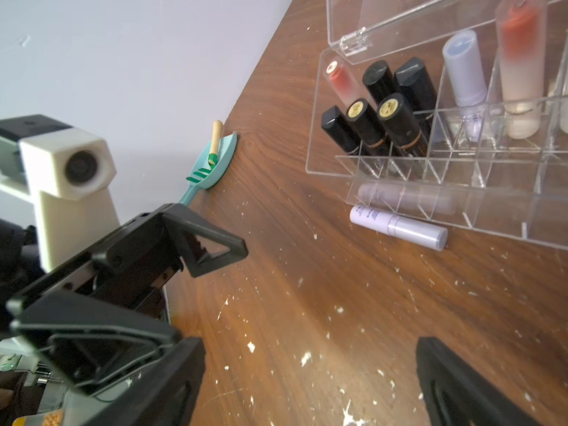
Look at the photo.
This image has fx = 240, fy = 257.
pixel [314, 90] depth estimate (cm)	38
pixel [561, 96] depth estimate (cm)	11
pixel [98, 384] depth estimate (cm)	15
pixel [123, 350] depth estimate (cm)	16
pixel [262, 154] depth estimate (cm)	42
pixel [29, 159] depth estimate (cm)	14
